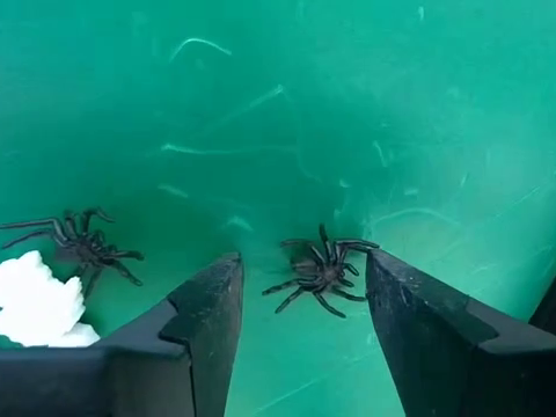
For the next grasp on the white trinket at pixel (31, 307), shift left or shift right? Left
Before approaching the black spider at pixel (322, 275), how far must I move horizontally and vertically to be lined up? Right by 0.3 centimeters, down by 0.3 centimeters
